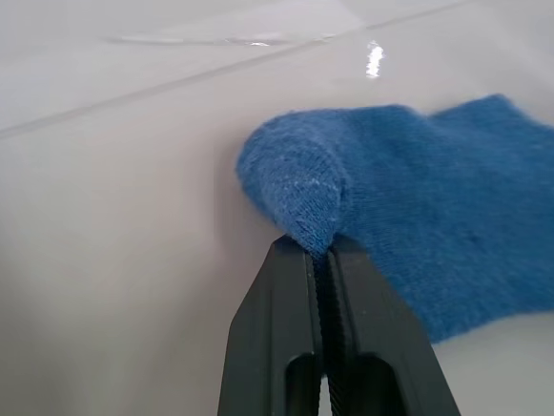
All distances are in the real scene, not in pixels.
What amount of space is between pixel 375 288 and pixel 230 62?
12.1 centimetres

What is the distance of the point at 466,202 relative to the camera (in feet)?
0.394

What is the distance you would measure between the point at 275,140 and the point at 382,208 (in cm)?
3.7

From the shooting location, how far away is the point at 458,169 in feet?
0.409

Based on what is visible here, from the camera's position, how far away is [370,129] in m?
0.124

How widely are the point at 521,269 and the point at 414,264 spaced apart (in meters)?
0.034

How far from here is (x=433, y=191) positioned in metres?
0.118

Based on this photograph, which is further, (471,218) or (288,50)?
(288,50)

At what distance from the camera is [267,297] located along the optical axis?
0.068 metres

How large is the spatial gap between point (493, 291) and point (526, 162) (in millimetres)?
57

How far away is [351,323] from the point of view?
64 millimetres

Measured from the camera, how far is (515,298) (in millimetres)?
105

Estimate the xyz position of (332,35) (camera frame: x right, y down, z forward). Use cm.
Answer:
(2.5, -7.9, 17.2)

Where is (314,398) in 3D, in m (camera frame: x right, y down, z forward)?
(0.006, 0.032, 0.062)

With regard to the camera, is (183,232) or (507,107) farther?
(507,107)

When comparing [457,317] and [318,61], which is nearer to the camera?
[457,317]

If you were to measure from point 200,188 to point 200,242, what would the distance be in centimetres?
1.8

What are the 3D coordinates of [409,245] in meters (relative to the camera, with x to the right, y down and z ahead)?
(0.037, 0.011, 0.106)

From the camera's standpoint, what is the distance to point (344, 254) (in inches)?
3.05

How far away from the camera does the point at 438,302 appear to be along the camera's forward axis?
0.328ft
